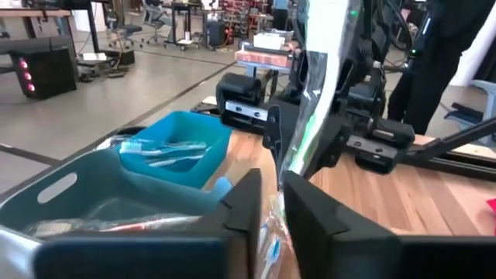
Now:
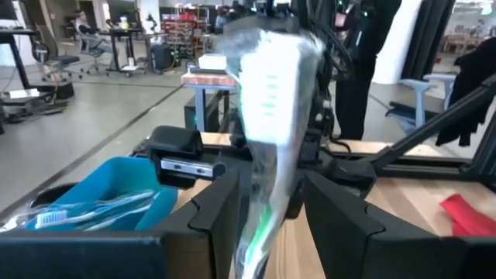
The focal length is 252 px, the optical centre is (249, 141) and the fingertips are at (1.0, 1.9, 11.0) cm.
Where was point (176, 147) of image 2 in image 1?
[241, 89]
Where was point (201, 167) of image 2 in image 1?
[258, 111]
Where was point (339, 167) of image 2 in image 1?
[381, 123]
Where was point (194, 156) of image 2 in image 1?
[253, 102]
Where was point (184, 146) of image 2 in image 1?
[248, 89]
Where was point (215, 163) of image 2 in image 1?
[270, 106]
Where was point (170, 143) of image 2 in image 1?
[237, 85]
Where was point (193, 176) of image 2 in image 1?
[250, 120]
